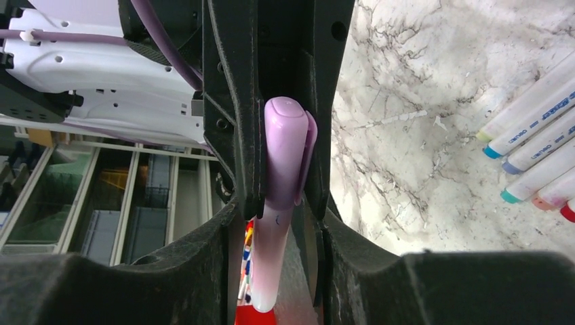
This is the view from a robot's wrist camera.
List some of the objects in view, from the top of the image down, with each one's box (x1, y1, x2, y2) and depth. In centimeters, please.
- white marker: [476, 52, 575, 142], 17.8 cm
- white marker: [483, 79, 575, 158], 17.6 cm
- white marker: [502, 109, 575, 175], 17.2 cm
- white marker: [501, 139, 575, 203], 16.9 cm
- white marker: [532, 168, 575, 211], 17.1 cm

